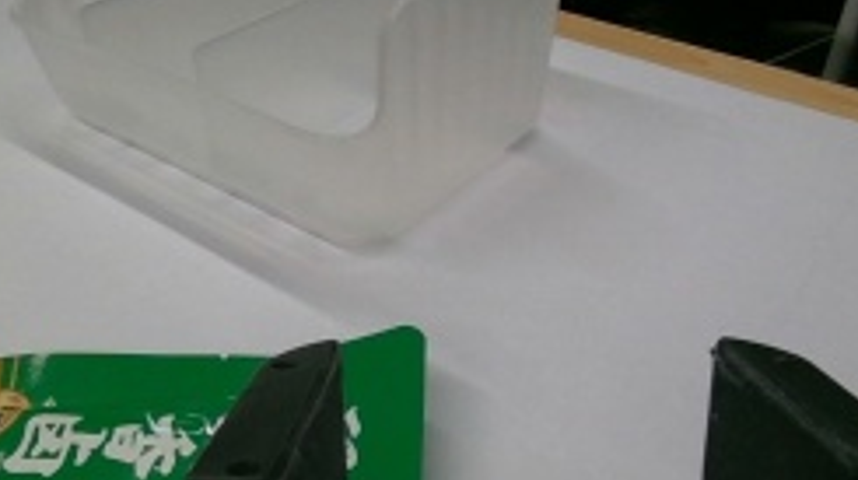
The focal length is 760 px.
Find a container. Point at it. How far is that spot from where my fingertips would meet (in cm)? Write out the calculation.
Where the fingertips would meet: pixel (521, 387), depth ~ 11.2 cm
Container: pixel (309, 54), depth ~ 32.3 cm
Ahead = object depth - fingertip depth = 32.3 - 11.2 = 21.1 cm
Right of the fingertips ~ -7.3 cm
Down from the fingertips ~ -12.9 cm
Total distance = sqrt(ahead**2 + right**2 + down**2) = sqrt(21.1**2 + (-7.3)**2 + (-12.9)**2) = 25.8 cm
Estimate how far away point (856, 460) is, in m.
0.069
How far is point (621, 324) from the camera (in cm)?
26.5
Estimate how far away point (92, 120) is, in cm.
36.4
